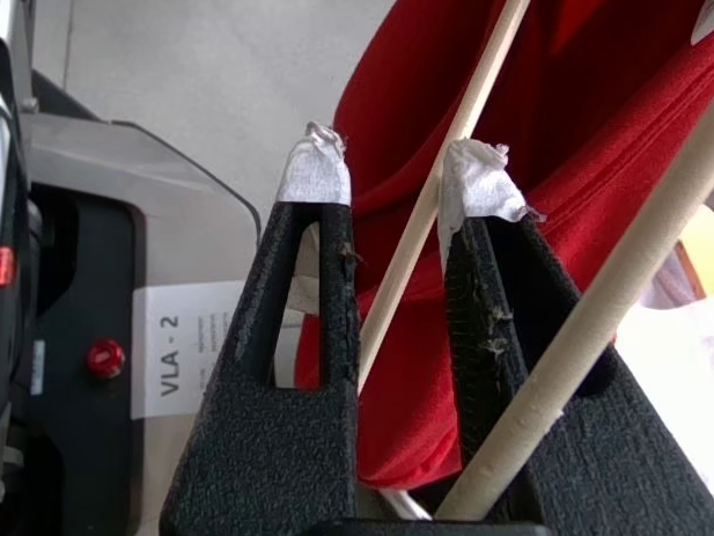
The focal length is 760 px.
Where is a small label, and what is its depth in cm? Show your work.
Location: (181, 313)
Opposite edges: (186, 413), (188, 284)
Span in the image = √((188 − 186)² + (413 − 284)²) = 129 px
Physical span ≈ 9.9 cm
Distance from the camera = focal length × physical span / span in the image = 760 × 9.9 / 129 = 58.3 cm
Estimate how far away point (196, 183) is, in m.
0.65
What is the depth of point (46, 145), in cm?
66.0
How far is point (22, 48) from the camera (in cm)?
46.2
